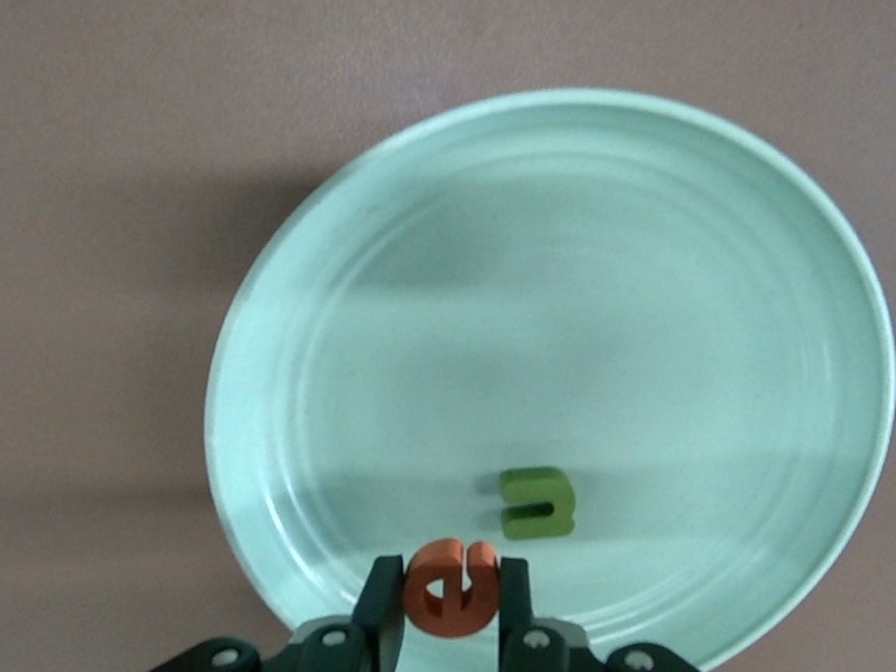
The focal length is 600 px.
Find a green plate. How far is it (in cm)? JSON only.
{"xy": [615, 280], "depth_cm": 17.9}
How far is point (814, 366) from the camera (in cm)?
18.5
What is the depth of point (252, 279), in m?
0.15
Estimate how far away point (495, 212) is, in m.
0.17
